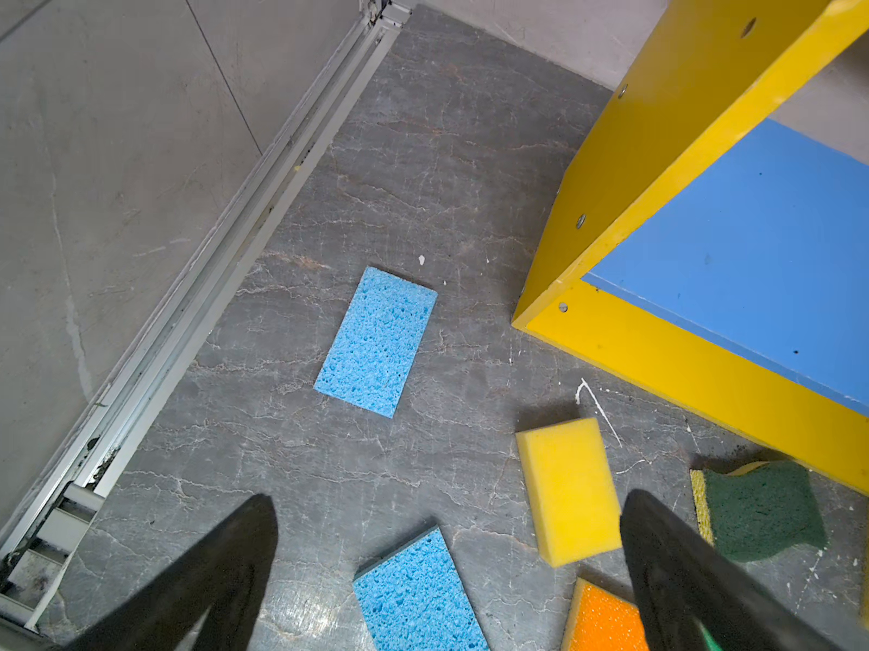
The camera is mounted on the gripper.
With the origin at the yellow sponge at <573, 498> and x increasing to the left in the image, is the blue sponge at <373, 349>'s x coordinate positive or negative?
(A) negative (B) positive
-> B
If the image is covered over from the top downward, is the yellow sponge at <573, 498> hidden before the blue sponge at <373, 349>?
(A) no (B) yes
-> A
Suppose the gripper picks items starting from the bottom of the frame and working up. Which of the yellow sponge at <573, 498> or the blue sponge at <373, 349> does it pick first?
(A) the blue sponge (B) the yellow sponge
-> B
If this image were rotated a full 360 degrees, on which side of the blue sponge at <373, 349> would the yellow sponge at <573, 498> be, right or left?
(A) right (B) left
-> A
